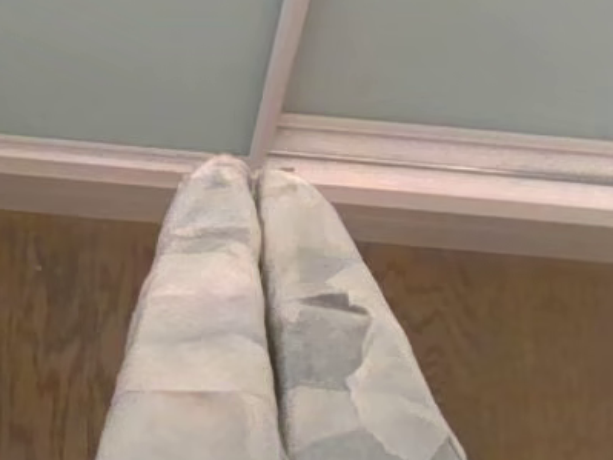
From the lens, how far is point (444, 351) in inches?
29.53

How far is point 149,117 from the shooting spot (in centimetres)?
64.9

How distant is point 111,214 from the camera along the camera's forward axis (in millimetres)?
738

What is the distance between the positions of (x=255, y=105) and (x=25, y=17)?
0.157 meters

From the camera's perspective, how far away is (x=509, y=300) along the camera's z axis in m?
0.780

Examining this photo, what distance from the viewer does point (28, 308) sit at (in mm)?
703

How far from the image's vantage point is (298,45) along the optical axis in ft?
1.928

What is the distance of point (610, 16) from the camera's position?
22.62 inches

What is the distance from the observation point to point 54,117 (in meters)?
0.652

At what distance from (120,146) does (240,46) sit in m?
0.138

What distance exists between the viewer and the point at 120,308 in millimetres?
686

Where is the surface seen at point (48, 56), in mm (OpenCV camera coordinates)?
(-159, -107, 594)

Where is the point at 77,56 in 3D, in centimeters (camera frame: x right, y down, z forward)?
(-14.0, -10.6, 59.3)

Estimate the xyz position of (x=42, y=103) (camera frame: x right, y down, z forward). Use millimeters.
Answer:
(-175, -84, 638)
